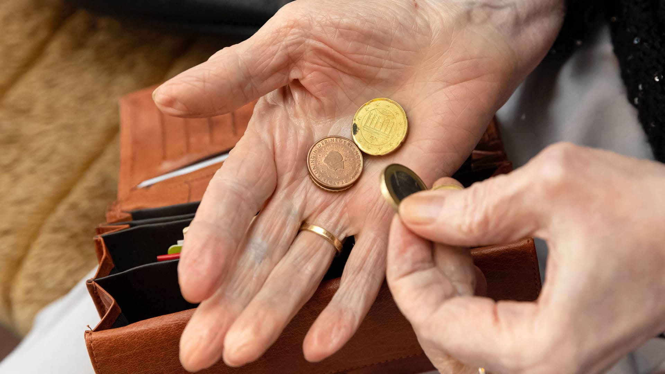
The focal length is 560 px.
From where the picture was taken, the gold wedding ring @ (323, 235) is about 21.6 cm away.
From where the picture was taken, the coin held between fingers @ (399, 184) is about 18.3 cm away.
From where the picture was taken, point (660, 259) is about 15.5 cm away.
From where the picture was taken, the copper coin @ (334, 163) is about 23.0 cm away.
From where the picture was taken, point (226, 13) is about 31.5 cm away.
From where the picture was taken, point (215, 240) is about 18.8 cm away.
